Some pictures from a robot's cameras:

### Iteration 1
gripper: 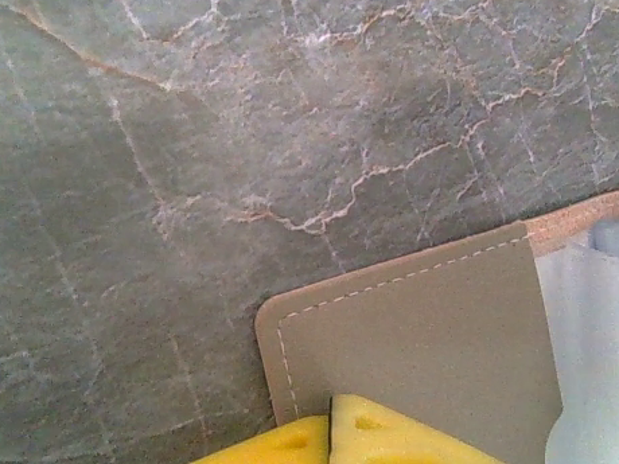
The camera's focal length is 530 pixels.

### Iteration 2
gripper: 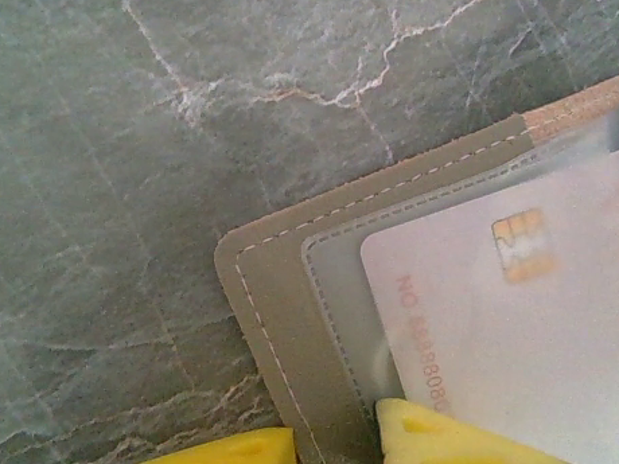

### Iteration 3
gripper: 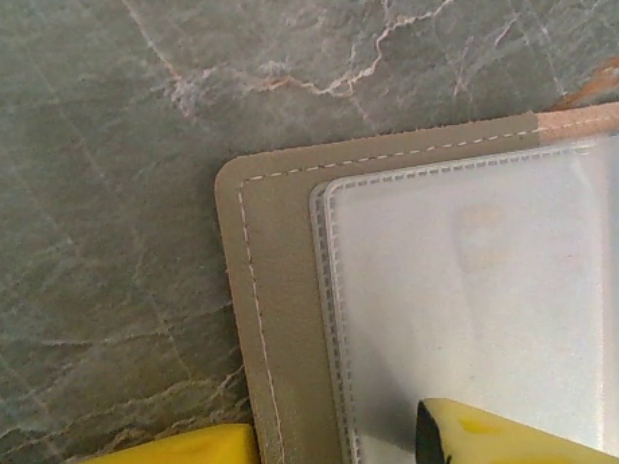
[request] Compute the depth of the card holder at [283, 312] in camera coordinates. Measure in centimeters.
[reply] 9.0 centimetres
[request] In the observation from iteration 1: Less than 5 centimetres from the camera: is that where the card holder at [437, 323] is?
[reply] no
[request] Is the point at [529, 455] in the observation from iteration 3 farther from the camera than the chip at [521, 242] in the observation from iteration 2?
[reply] no

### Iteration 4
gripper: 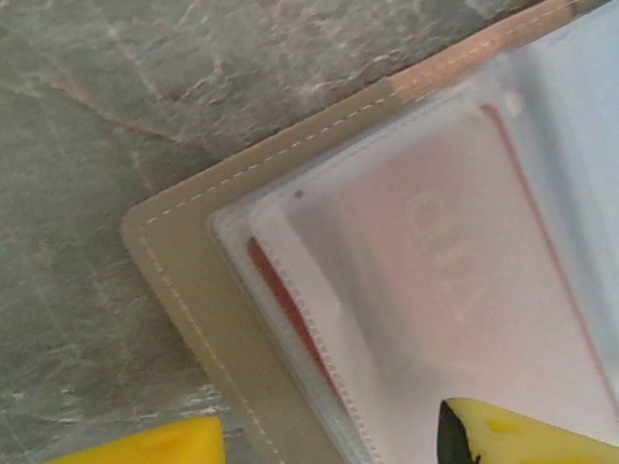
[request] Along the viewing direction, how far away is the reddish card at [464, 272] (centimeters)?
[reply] 11.0 centimetres
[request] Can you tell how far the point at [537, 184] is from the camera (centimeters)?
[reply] 11.8 centimetres
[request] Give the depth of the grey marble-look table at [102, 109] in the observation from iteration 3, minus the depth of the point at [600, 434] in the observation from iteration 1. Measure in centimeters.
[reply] -3.2 centimetres

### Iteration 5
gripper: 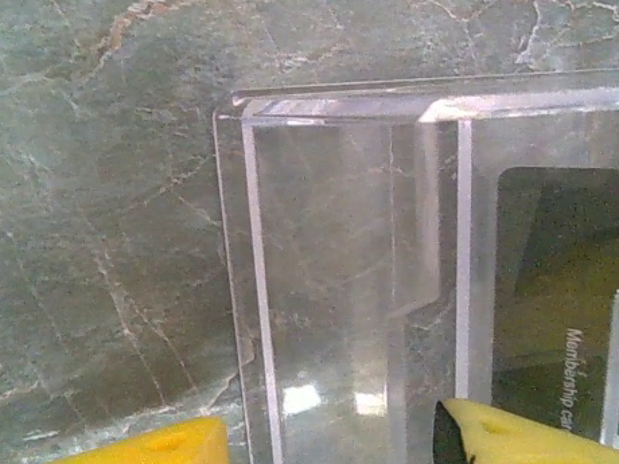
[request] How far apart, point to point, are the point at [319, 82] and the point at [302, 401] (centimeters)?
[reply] 6.7 centimetres
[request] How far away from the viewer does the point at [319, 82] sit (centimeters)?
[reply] 10.0 centimetres
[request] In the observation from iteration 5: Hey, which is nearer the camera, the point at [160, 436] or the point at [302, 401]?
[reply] the point at [160, 436]
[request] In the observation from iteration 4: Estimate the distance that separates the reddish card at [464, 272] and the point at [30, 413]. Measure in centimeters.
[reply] 9.2 centimetres
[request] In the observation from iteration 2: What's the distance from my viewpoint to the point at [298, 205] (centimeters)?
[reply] 8.8 centimetres
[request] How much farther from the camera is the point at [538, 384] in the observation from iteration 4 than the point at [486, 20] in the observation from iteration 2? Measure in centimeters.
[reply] 2.6 centimetres
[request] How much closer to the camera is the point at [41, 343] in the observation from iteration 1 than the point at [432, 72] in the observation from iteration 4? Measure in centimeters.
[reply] 2.9 centimetres
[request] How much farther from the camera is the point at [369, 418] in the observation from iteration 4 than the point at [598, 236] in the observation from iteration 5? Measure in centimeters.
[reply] 2.6 centimetres
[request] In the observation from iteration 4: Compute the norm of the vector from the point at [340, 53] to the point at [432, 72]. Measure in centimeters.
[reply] 2.0 centimetres
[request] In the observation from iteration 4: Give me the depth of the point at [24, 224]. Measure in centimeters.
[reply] 9.7 centimetres
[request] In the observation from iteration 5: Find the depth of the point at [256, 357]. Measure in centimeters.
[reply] 10.9 centimetres
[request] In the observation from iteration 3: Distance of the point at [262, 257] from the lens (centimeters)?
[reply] 8.8 centimetres
